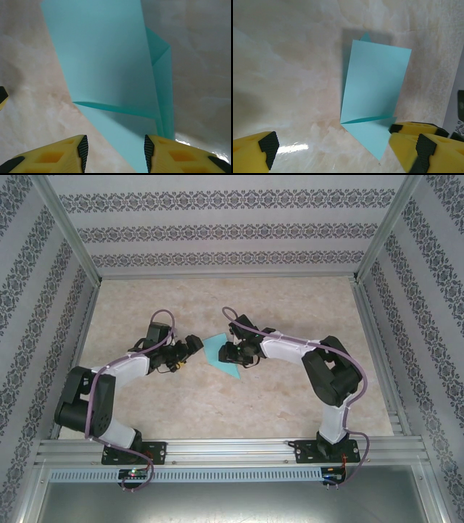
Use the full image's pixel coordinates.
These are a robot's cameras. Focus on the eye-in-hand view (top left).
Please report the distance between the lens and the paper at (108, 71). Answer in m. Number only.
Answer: 0.112
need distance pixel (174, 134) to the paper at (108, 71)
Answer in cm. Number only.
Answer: 6.9
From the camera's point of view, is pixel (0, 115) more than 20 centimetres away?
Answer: yes
